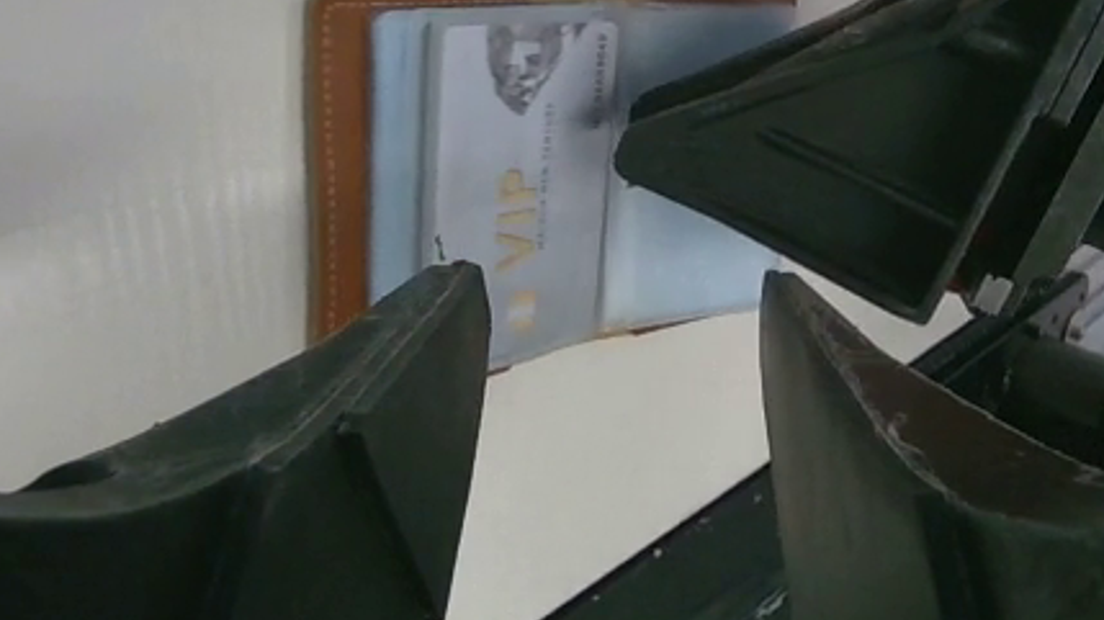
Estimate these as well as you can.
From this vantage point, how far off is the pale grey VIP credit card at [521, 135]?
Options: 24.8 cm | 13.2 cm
24.8 cm
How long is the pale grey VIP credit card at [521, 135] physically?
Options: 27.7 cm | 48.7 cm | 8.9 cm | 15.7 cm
8.9 cm
